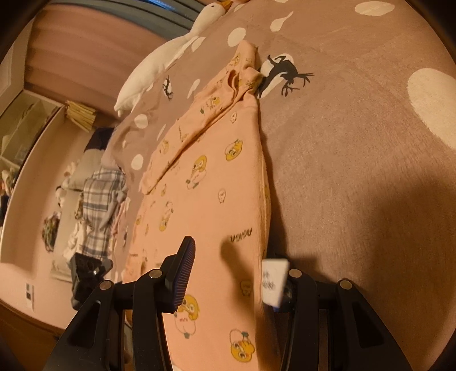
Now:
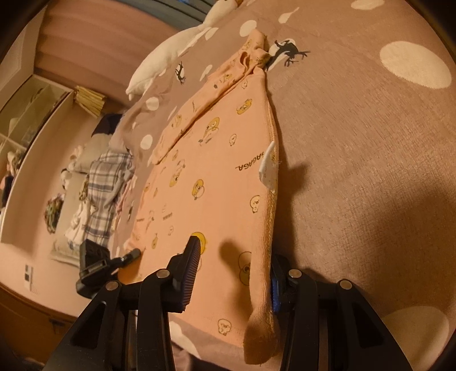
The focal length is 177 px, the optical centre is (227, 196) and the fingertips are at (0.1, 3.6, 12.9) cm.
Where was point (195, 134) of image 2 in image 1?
[182, 171]
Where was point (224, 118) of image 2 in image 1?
[211, 160]
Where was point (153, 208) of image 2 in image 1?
[146, 248]
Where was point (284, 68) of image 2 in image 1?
[281, 98]
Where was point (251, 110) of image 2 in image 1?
[241, 158]
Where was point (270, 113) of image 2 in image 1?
[261, 169]
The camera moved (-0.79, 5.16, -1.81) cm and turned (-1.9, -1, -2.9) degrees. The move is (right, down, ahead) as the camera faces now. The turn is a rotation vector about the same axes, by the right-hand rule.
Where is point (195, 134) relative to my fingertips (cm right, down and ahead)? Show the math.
Same point in image 1: (182, 171)
Lens distortion: too large to triangulate
Depth ≈ 26.9 cm
Right of the camera ≈ -5.1 cm
Down from the camera ≈ -9.9 cm
Offset = (right, down, depth) - fingertips = (-5.1, -9.9, 26.9) - (0.1, 3.6, 12.9) = (-5.2, -13.5, 14.0) cm
Between the fingers? no
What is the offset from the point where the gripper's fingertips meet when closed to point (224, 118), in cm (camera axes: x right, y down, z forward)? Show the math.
Same point in image 1: (211, 160)
Lens distortion: too large to triangulate
Depth ≈ 21.0 cm
Right of the camera ≈ -0.4 cm
Down from the camera ≈ -9.9 cm
Offset = (right, down, depth) - fingertips = (-0.4, -9.9, 21.0) - (0.1, 3.6, 12.9) = (-0.5, -13.5, 8.1) cm
Between the fingers? no
